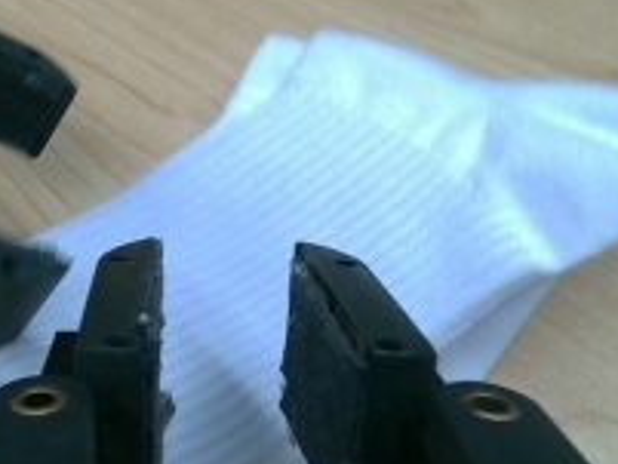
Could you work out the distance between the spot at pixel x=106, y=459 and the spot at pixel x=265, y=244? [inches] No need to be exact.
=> 4 in
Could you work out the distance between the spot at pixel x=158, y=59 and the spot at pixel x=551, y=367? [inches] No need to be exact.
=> 6 in
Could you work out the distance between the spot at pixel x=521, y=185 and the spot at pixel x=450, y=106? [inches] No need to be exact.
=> 1 in
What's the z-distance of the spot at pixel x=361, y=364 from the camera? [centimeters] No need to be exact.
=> 7 cm
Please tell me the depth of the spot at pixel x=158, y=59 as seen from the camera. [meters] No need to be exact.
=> 0.21 m
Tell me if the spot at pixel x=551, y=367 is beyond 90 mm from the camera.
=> yes
